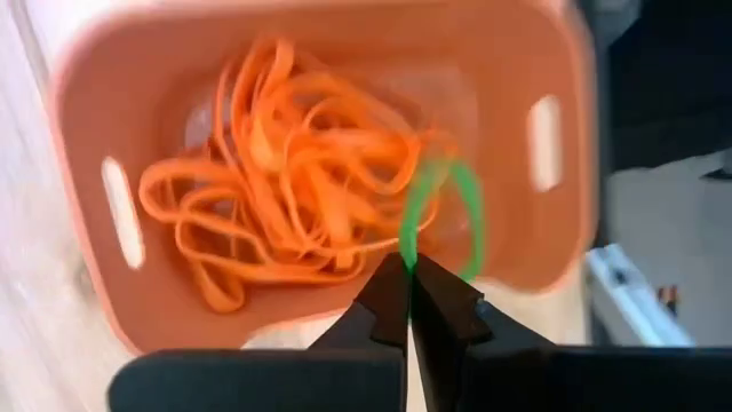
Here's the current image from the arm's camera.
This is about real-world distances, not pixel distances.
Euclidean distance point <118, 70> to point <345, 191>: 3 inches
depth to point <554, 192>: 5 inches
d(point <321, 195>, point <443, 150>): 2 inches
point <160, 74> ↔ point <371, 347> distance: 4 inches
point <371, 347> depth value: 2 inches
